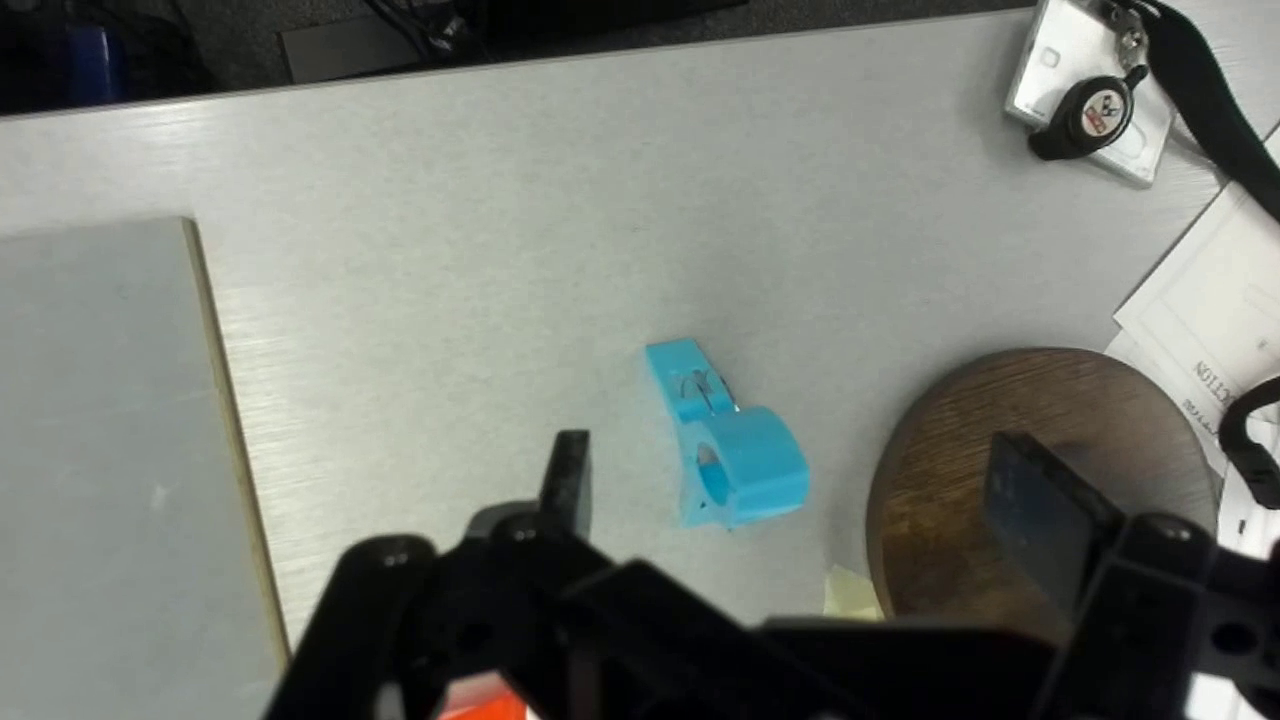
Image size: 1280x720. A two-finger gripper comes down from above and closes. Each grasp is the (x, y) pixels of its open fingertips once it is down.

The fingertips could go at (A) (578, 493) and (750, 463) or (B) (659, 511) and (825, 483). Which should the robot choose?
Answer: B

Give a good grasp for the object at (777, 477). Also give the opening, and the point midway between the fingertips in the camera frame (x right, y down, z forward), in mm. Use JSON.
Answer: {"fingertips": [[667, 441], [802, 417]], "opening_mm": 45, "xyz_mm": [30, 22, 233]}

